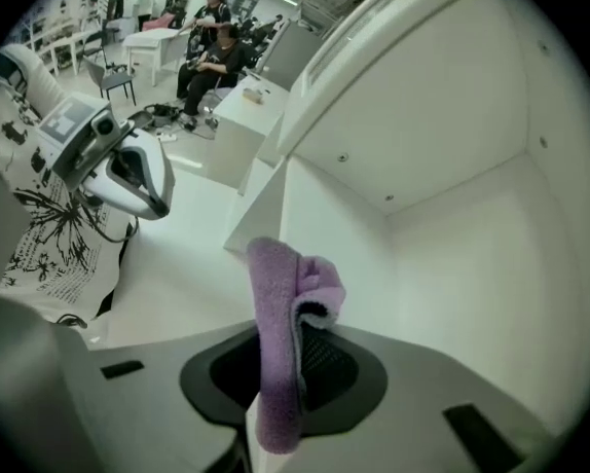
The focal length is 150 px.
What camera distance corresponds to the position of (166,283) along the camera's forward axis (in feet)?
1.432

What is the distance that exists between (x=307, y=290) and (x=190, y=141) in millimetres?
2185

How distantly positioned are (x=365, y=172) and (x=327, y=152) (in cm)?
6.8

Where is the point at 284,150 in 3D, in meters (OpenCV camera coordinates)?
(-0.013, -0.114, 0.192)

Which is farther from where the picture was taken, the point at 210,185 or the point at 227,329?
the point at 210,185

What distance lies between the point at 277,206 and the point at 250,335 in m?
0.269

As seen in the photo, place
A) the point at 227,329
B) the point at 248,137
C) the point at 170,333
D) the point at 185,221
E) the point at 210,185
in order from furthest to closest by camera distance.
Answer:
the point at 248,137
the point at 210,185
the point at 185,221
the point at 170,333
the point at 227,329

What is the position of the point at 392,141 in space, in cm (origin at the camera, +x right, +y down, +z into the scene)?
(12.3, -11.9, 16.2)

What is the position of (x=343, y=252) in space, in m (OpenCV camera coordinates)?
(0.061, 0.020, 0.189)

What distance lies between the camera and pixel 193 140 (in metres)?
1.480

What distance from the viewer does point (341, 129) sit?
0.158m

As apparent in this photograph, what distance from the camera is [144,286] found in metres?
0.389

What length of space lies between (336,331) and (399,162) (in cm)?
23.1

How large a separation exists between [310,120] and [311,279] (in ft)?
0.546

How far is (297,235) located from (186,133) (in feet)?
7.354

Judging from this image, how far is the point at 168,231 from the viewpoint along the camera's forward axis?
490 mm

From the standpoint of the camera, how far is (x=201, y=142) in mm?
1533

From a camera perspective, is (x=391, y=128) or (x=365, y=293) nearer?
(x=391, y=128)

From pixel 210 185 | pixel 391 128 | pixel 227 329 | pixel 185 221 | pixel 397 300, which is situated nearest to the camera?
pixel 227 329

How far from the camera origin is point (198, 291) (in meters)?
0.493

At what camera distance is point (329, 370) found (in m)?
0.067

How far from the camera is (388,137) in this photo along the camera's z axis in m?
0.158

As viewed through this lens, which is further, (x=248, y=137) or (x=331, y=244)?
(x=248, y=137)
